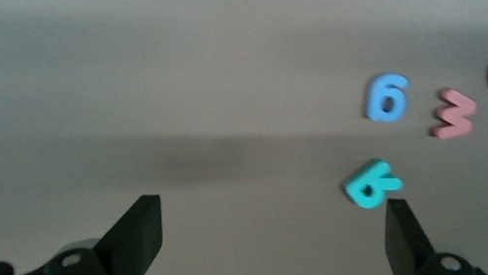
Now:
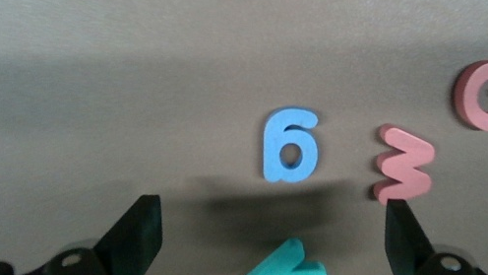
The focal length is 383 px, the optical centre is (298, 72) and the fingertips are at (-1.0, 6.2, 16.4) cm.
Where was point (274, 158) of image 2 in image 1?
[377, 105]
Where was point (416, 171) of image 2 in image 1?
[463, 118]
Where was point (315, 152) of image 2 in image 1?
[404, 103]
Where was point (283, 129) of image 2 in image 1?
[384, 87]
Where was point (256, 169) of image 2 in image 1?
[361, 111]
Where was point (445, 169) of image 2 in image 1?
[481, 118]
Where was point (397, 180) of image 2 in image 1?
[451, 124]
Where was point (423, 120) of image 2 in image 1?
[469, 85]
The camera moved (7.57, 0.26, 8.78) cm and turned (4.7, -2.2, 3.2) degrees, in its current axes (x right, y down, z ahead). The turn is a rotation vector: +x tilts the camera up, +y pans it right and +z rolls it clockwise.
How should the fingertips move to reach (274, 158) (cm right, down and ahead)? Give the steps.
Same point in image 1: (377, 105)
Lens distortion: small
Corrected for the turn = (377, 105) rotated by (-4.7, 2.2, -3.2) degrees = (396, 132)
Disparity in x = 396 - 274 = 122 px
Pixels from centre = 396 - 298 = 98 px
Depth = (focal length * move right - pixels from centre * move ahead) / disparity = (383 * 7.57 - 98 * 8.78) / 122 = (2899.31 - 860.44) / 122 = 2038.87 / 122 = 16.7 cm
Right of the camera = (x - centre x) * depth / focal length = (274 - 298) * 16.7 / 383 = -1.0 cm
Down from the camera = (y - centre y) * depth / focal length = (158 - 72) * 16.7 / 383 = 3.7 cm
From the fingertips = (right, down, depth) - fingertips = (-1.0, 3.7, 16.7) - (-1.0, 6.2, 16.4) = (0.0, -2.5, 0.3) cm
Would closing now pinch that exact spot? no
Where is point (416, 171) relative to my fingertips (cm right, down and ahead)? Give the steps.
Same point in image 1: (463, 118)
Lens distortion: small
Corrected for the turn = (463, 118) rotated by (-4.7, 2.2, -3.2) degrees = (486, 141)
Disparity in x = 486 - 416 = 70 px
Pixels from centre = 486 - 298 = 188 px
Depth = (focal length * move right - pixels from centre * move ahead) / disparity = (383 * 7.57 - 188 * 8.78) / 70 = (2899.31 - 1650.64) / 70 = 1248.67 / 70 = 17.8 cm
Right of the camera = (x - centre x) * depth / focal length = (416 - 298) * 17.8 / 383 = 5.5 cm
Down from the camera = (y - centre y) * depth / focal length = (171 - 72) * 17.8 / 383 = 4.6 cm
From the fingertips = (right, down, depth) - fingertips = (5.5, 4.6, 17.8) - (-1.0, 6.2, 16.4) = (6.5, -1.6, 1.4) cm
Would closing now pinch that exact spot? no
